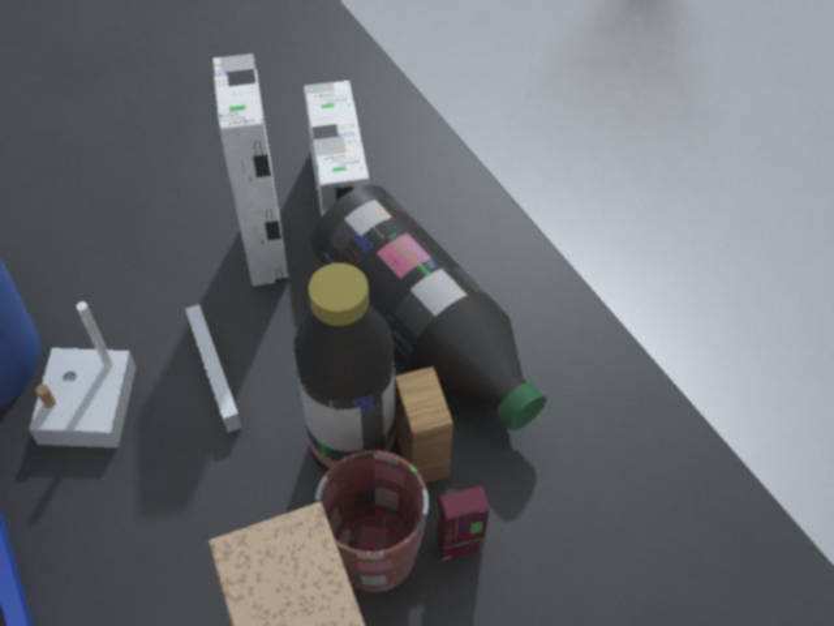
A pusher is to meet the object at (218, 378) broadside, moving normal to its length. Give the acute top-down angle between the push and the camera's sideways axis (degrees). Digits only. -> 23
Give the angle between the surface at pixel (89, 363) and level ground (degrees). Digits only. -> 0
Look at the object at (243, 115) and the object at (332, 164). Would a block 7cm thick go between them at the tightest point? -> no
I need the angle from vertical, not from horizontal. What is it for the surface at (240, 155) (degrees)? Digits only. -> 0
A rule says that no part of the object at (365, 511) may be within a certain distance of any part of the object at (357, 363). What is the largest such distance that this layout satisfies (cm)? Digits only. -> 2
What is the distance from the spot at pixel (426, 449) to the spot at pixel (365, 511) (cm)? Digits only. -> 6
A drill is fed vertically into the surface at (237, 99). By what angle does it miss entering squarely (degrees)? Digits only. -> 0
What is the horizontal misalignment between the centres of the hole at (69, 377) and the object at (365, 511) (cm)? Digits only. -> 23
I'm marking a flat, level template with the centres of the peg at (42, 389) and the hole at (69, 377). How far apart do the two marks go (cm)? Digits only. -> 2
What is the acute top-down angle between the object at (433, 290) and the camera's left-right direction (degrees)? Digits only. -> 53
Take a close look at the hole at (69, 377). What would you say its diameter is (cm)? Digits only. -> 1
